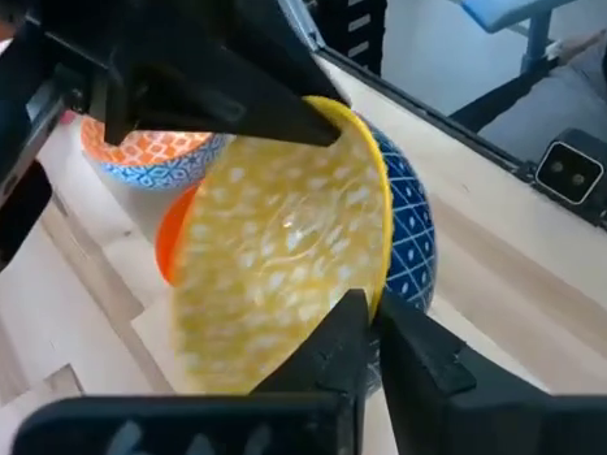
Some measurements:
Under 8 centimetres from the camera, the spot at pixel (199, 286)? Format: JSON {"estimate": false}
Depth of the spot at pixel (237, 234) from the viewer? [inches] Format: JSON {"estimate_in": 6.5}
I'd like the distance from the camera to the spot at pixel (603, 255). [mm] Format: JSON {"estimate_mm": 308}
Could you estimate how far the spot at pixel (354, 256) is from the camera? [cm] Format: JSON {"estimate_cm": 15.3}
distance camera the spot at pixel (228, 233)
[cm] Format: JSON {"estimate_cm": 16.6}
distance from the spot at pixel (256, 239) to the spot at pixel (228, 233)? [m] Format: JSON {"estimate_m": 0.011}
